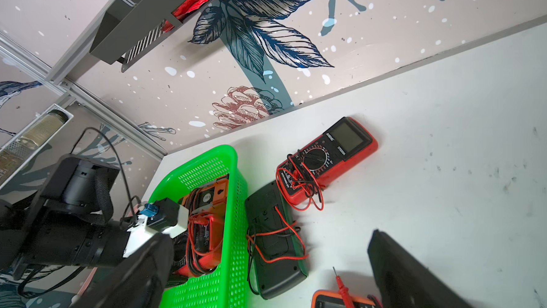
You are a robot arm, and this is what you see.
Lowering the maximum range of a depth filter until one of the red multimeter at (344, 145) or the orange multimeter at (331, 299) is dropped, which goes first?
The red multimeter.
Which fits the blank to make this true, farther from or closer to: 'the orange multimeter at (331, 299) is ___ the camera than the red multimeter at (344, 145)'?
Closer to.
